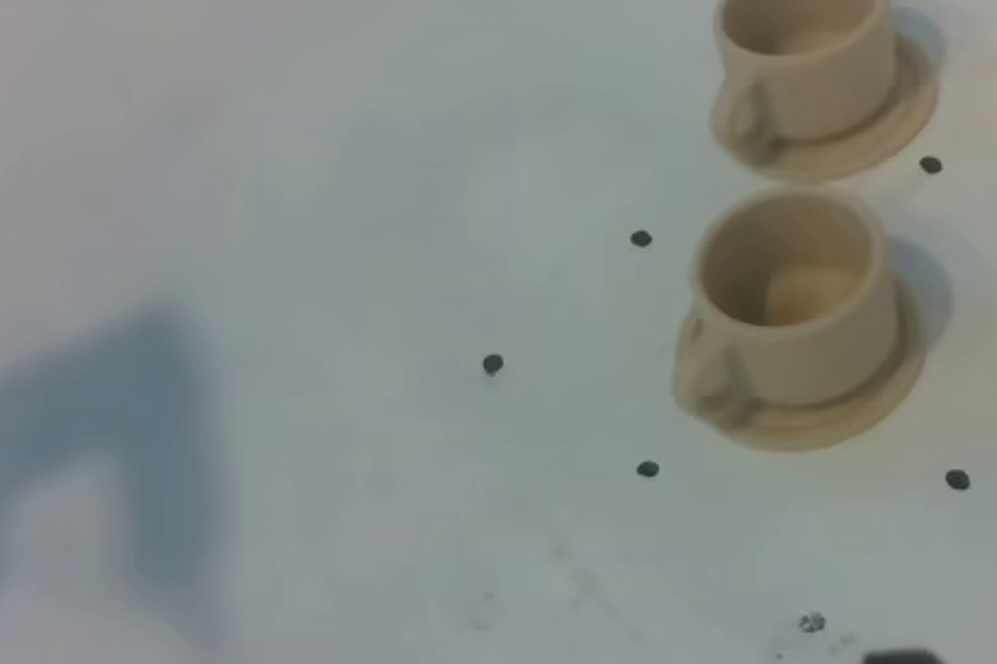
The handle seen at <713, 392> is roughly 30mm across.
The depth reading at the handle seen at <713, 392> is 429mm.
